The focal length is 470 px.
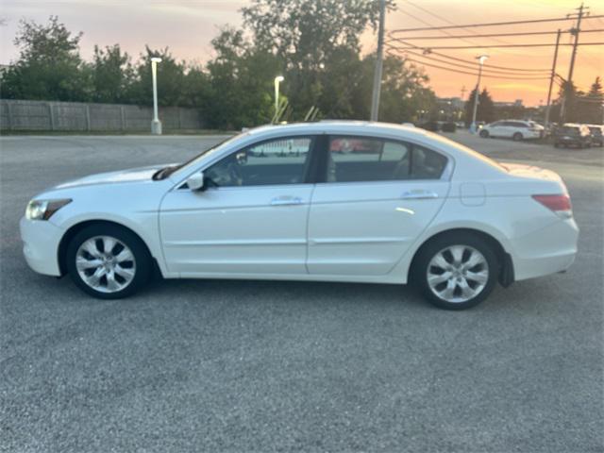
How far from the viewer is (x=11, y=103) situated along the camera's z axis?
29094 millimetres

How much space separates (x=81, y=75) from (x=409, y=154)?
1404 inches

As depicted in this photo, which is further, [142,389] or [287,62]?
[287,62]

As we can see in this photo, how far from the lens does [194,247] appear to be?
13.4 feet

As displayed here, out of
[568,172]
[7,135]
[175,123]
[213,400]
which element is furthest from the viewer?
[175,123]

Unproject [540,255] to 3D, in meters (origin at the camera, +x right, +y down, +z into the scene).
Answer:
(2.03, 0.24, 4.00)

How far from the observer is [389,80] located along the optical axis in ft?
171

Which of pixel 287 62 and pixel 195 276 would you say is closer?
pixel 195 276

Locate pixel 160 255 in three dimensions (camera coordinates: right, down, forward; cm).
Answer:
(-123, 25, 410)

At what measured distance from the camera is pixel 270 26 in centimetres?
5309

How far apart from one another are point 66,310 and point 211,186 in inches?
63.3

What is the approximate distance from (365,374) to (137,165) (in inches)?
464

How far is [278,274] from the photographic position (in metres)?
4.14

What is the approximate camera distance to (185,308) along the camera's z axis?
406 centimetres

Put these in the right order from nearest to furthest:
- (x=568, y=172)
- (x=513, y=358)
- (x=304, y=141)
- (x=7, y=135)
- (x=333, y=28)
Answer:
(x=513, y=358)
(x=304, y=141)
(x=568, y=172)
(x=7, y=135)
(x=333, y=28)

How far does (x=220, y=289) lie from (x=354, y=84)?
48916 mm

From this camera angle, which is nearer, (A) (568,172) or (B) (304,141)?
(B) (304,141)

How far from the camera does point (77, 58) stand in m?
35.4

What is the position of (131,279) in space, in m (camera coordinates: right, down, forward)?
(-1.50, 0.47, 4.14)

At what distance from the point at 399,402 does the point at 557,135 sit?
34793mm

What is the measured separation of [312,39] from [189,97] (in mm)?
18629

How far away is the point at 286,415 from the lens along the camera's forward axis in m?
2.68

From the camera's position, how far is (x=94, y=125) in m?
33.2
